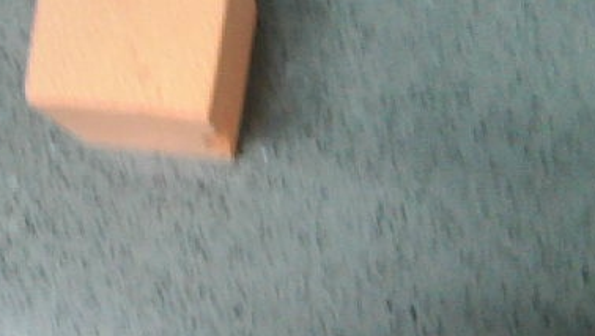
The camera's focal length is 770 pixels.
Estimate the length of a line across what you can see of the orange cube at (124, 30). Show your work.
True size ≈ 7.6 cm
Opposite edges: (35, 18), (250, 48)
Apparent size = √((250 − 35)² + (48 − 18)²) = 217 px
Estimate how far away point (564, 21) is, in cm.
27.9
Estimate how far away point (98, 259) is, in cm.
30.1
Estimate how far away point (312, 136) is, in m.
0.291
